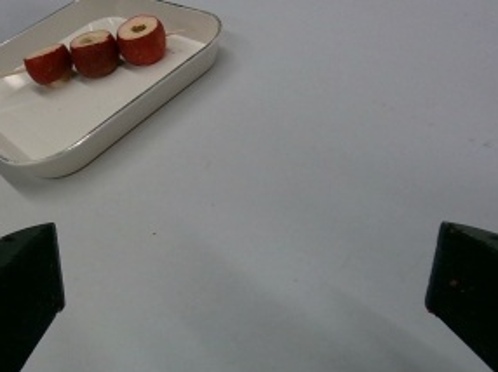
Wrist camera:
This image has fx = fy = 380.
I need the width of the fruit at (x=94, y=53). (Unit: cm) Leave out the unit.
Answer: 2.9
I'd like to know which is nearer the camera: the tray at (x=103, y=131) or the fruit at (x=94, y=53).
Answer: tray
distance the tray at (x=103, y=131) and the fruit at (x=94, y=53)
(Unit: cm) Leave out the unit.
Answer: 7.7
